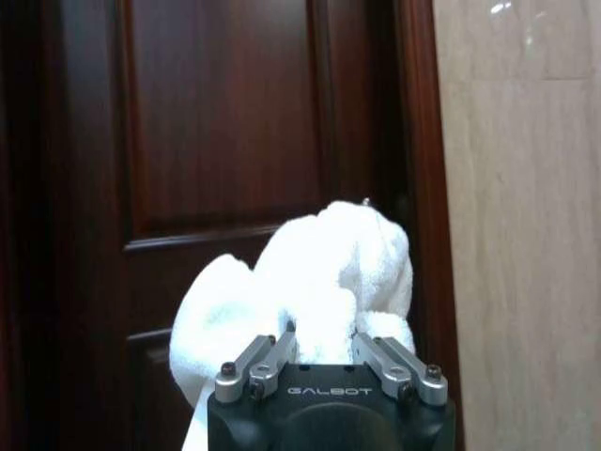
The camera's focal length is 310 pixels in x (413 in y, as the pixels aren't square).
sensor-to-towel near (x=314, y=283) distance (centimetres): 21
point (x=421, y=56) distance to camera (centimetres): 62
point (x=374, y=381) z-depth (centimetres): 14
point (x=476, y=173) depth estimate (centimetres): 66
nearer item, point (x=207, y=70) vs point (x=30, y=277): point (x=30, y=277)
point (x=570, y=372) depth (from camera) (centimetres): 69
distance from camera to point (x=128, y=38) (centimetres): 62
